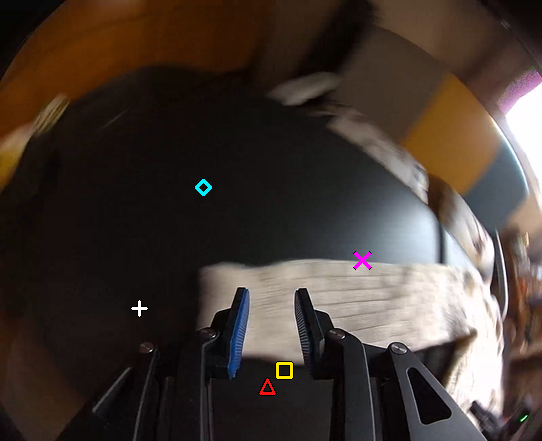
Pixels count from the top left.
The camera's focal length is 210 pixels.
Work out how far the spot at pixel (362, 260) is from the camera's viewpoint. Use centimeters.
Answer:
23.4
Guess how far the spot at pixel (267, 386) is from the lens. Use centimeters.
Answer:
14.7
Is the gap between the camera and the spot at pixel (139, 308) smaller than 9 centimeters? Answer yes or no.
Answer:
No.
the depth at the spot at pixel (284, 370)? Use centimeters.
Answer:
15.7
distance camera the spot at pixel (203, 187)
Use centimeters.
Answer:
21.8
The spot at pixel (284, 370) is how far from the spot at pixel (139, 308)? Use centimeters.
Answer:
13.7
